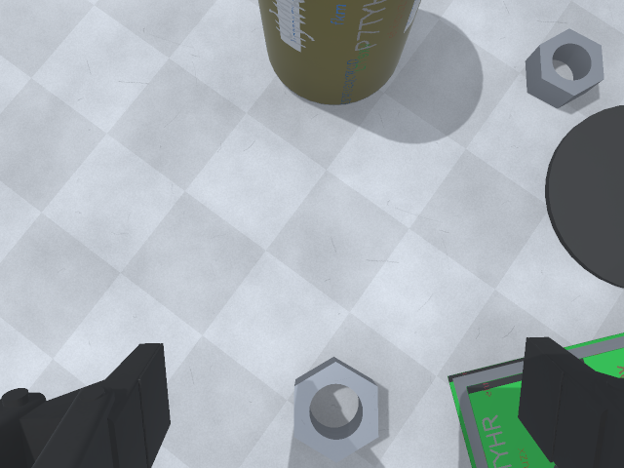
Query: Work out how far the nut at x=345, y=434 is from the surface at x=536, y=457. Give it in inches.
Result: My estimate is 3.3 inches.
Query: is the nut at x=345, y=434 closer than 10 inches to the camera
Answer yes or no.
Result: Yes.
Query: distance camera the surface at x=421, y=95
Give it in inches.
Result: The depth is 10.2 inches.
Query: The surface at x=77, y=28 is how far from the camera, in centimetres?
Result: I'd say 26.3 centimetres.
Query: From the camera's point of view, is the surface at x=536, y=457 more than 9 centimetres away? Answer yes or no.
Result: Yes.
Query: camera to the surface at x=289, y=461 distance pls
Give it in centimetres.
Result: The surface at x=289, y=461 sits about 23.2 centimetres away.
